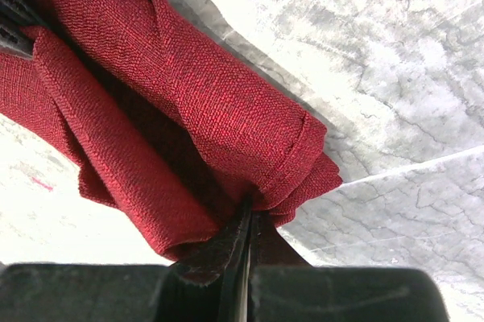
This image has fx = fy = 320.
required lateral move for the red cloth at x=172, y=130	Left.
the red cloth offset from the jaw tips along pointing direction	1.4cm.
